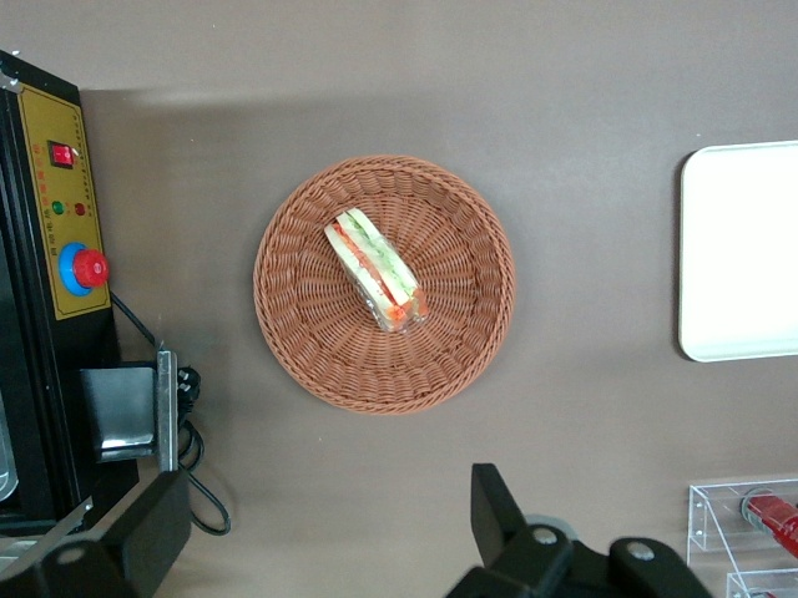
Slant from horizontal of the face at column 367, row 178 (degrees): 60 degrees
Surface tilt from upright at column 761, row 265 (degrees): 90 degrees
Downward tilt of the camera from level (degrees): 83 degrees
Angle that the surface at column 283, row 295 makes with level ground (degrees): 54 degrees
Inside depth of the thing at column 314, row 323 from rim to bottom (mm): 44 mm
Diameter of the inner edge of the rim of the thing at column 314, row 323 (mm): 275 mm
